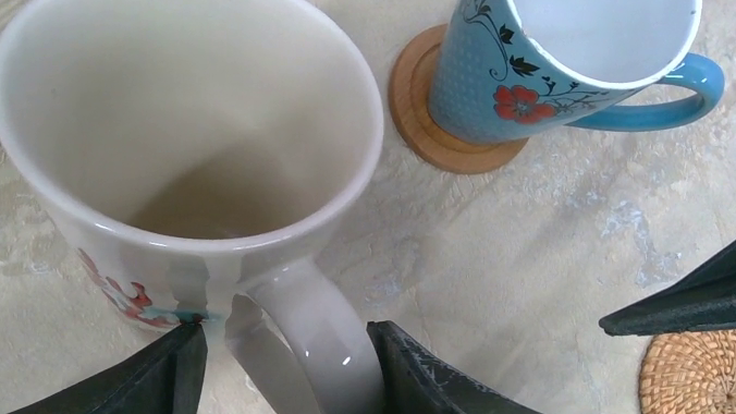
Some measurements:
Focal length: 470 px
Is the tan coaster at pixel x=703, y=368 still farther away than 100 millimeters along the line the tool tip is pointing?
no
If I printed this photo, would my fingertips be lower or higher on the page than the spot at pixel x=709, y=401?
higher
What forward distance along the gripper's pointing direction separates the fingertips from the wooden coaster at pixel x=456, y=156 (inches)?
approximately 5.4 inches
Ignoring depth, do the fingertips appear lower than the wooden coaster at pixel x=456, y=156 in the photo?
yes
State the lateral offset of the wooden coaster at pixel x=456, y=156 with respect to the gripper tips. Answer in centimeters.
right: 9.0 centimeters
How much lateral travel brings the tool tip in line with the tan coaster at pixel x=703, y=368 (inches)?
right: 9.5 inches
